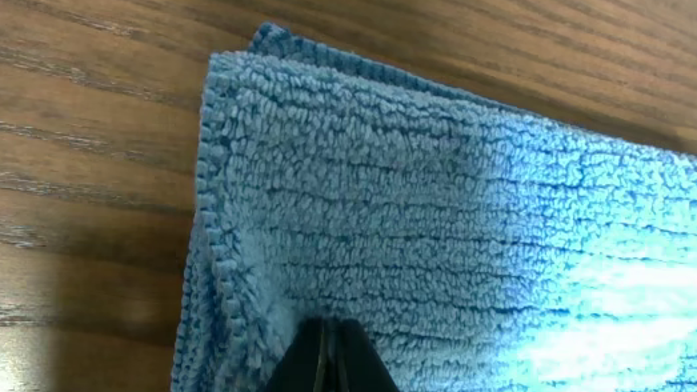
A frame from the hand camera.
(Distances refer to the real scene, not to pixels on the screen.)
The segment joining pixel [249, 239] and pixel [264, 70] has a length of 0.03 meters.
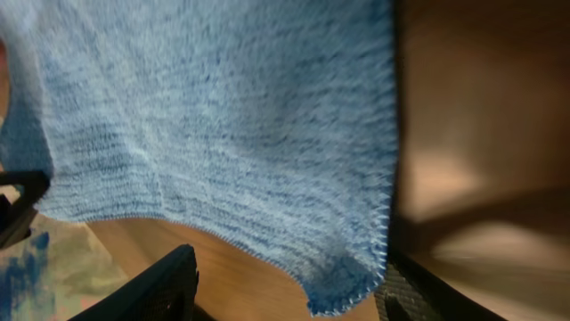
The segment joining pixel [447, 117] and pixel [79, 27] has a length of 0.17 meters.
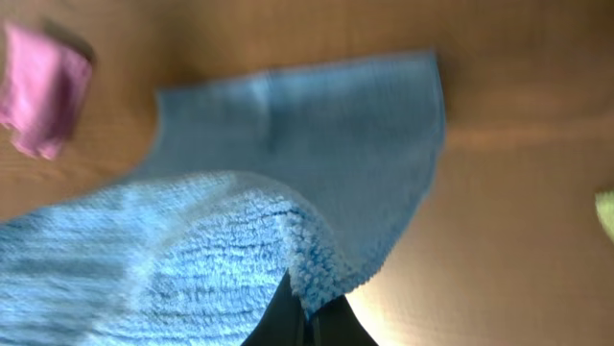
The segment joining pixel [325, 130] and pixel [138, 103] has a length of 0.24 meters.
